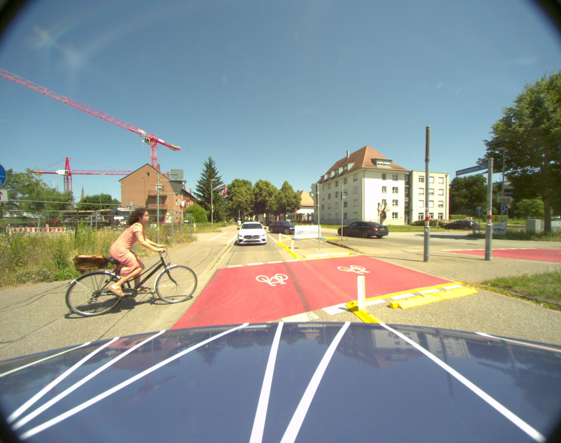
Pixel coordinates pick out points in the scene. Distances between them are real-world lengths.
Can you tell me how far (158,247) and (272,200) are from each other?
197 ft

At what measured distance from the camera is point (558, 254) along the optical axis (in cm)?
945

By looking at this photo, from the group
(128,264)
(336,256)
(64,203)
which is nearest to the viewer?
(128,264)

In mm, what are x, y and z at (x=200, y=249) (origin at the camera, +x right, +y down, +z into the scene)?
(-4297, 1373, 10376)

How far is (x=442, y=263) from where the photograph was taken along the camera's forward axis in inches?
289

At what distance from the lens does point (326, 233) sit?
83.8 ft

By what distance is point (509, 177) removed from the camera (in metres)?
15.9

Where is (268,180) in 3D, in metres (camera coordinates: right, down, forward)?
(-4.99, -16.66, 76.31)

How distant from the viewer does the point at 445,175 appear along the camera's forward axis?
44.9m

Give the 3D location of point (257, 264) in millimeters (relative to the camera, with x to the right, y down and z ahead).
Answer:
(-924, 1532, 7379)

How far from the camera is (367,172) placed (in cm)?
3960

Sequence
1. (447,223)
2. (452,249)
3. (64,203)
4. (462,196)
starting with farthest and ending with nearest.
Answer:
1. (462,196)
2. (64,203)
3. (447,223)
4. (452,249)

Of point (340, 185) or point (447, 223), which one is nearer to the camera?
point (447, 223)

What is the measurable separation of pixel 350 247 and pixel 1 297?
11.3 m

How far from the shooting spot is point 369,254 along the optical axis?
8967 millimetres

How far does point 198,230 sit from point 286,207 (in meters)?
25.8

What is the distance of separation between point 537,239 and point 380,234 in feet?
32.9

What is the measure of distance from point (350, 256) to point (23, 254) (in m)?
10.9

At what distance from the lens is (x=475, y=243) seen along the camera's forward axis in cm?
1362

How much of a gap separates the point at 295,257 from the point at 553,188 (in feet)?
70.2

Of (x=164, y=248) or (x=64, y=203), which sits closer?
(x=164, y=248)

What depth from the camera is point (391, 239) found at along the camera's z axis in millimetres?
14136

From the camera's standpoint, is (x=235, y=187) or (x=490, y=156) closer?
(x=490, y=156)
